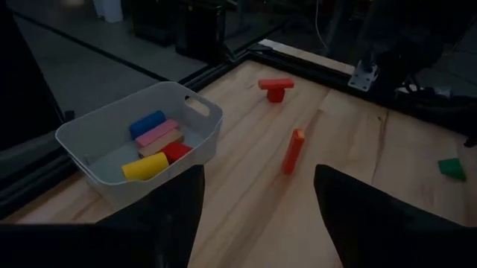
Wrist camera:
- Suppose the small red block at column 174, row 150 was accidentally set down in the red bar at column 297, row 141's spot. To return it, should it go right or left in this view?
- left
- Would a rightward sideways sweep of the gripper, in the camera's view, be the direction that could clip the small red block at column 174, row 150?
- no
